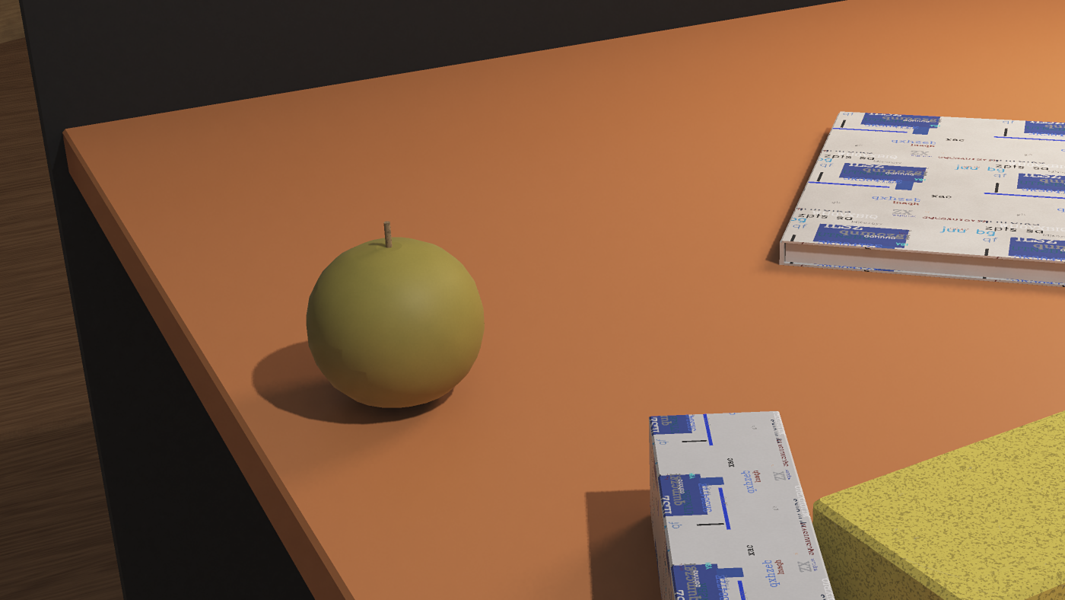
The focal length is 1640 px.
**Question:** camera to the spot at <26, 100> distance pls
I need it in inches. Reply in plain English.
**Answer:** I'd say 132.8 inches.

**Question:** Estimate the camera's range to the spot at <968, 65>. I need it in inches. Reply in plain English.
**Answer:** 41.2 inches from the camera.

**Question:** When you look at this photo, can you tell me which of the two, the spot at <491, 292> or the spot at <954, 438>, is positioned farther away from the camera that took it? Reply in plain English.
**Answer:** My answer is the spot at <491, 292>.

